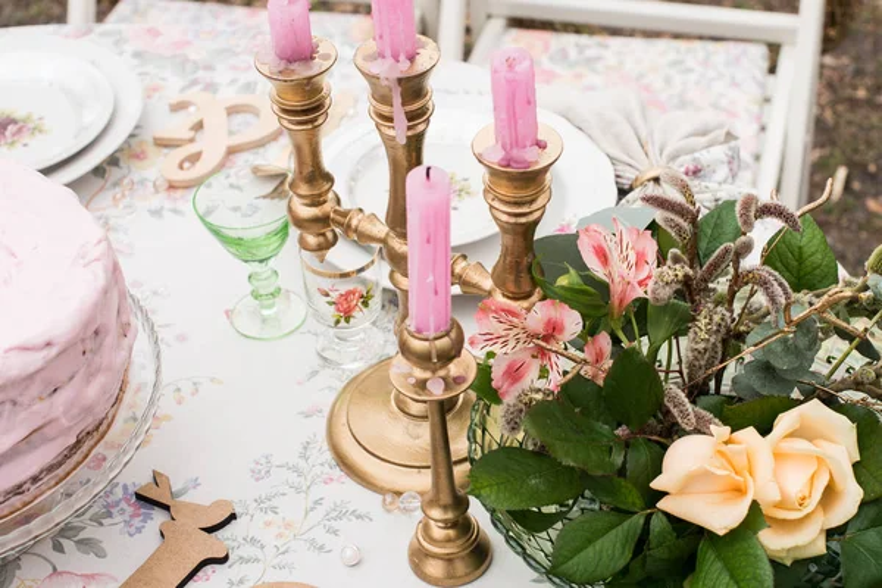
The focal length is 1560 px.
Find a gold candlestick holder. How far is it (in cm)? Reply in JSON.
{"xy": [313, 209], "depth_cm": 104.6}
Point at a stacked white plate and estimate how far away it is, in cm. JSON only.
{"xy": [465, 171], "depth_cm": 134.2}
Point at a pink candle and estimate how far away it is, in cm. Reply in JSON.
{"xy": [428, 249], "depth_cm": 85.2}
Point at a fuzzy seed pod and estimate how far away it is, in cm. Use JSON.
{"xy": [707, 340], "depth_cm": 87.5}
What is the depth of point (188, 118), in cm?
143.1
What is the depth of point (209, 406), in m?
1.157
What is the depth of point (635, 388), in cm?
88.2
